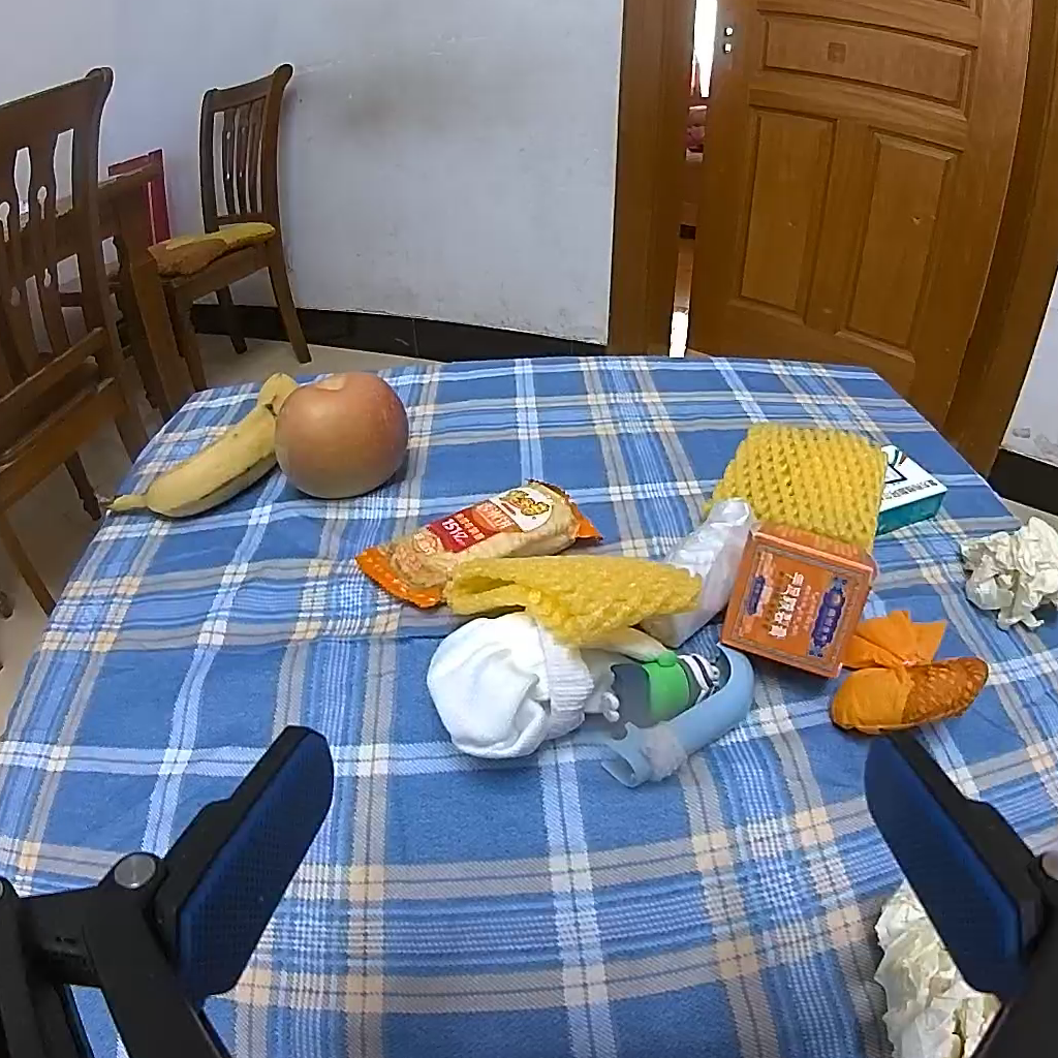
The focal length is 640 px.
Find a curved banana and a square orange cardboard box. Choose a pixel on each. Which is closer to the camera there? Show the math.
Curved banana: at (206, 479), depth ≈ 29.5 cm
Square orange cardboard box: at (803, 587), depth ≈ 22.1 cm
Compare the depths: 22.1 < 29.5
Closer: square orange cardboard box
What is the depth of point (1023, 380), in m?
1.143
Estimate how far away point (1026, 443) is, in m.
1.233
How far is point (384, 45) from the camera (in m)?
1.134
